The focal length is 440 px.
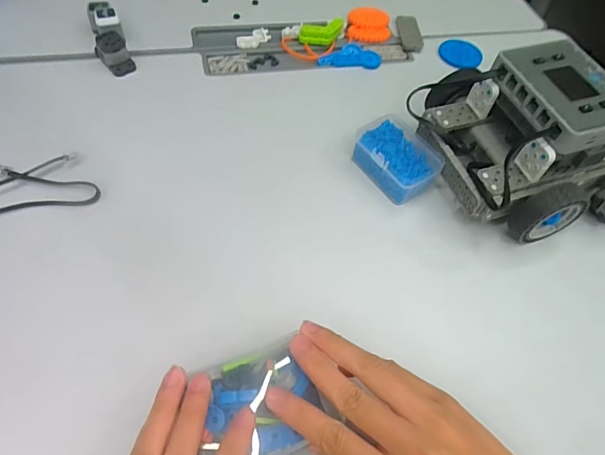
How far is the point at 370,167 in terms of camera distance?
1.317 ft

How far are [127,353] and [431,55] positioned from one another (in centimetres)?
45.4

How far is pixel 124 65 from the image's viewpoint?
45.3 cm

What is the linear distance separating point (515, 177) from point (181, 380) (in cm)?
29.8

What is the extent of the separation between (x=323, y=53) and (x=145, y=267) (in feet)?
1.017

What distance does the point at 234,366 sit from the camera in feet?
0.910

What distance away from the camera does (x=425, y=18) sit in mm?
557

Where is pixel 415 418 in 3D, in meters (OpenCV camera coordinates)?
(0.060, 0.102, 0.234)

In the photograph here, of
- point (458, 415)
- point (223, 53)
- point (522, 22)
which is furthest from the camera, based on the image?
point (522, 22)

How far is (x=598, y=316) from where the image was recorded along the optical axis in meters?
0.515

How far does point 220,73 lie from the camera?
0.477 metres

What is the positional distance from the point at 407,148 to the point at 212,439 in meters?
0.286

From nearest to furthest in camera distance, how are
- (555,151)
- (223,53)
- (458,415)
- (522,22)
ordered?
(458,415)
(555,151)
(223,53)
(522,22)

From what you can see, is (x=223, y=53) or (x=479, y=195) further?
(x=223, y=53)

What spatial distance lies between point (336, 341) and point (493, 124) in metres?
0.258

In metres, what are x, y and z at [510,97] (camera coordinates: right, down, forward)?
(0.171, -0.107, 0.360)

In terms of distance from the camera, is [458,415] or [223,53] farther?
[223,53]

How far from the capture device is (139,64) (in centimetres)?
46.3

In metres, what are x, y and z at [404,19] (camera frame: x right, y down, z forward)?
(0.128, -0.260, 0.551)

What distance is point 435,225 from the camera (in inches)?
15.25

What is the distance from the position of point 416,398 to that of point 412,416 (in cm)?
1.1

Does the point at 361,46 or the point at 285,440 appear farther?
the point at 361,46

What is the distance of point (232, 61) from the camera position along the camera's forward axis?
484 mm
